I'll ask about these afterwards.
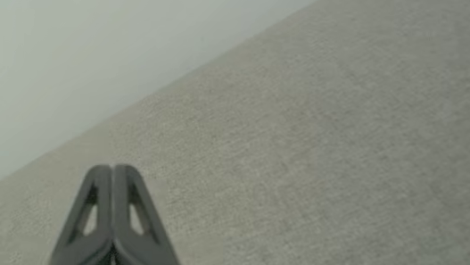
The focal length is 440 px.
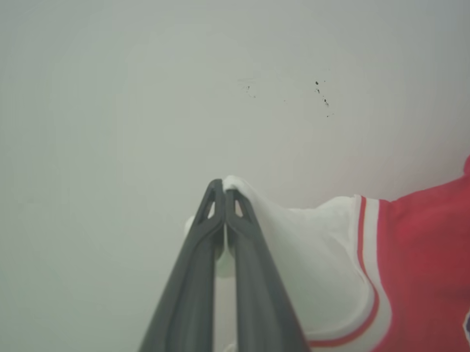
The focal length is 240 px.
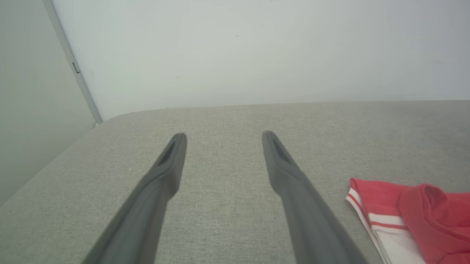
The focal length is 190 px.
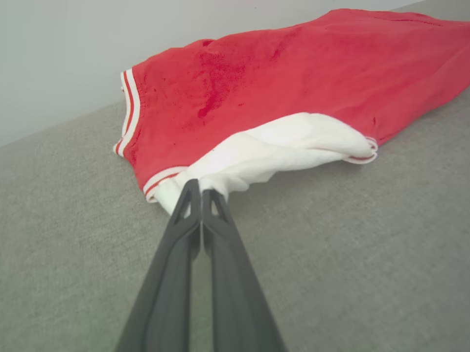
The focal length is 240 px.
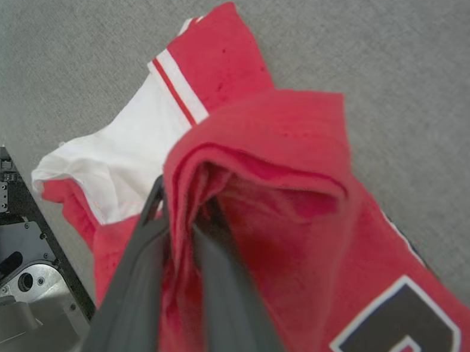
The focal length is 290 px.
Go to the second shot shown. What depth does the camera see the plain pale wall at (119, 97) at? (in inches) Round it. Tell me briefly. The range from the camera to the plain pale wall at (119, 97) is 13 inches.
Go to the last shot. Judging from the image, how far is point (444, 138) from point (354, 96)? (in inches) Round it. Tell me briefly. The Euclidean distance from point (444, 138) to point (354, 96) measures 2 inches.
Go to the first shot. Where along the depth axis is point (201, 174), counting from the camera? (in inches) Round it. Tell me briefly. The camera sees point (201, 174) at a depth of 12 inches.
